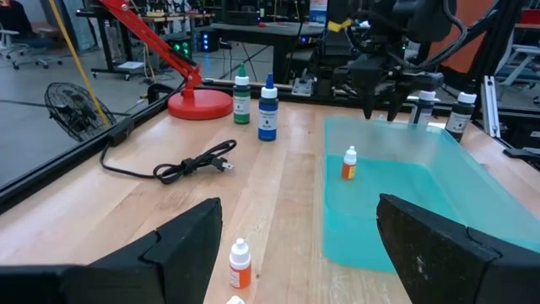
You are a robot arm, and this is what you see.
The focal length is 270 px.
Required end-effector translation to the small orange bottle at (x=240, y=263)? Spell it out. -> Four centimetres to the left; twelve centimetres down; ten centimetres forward.
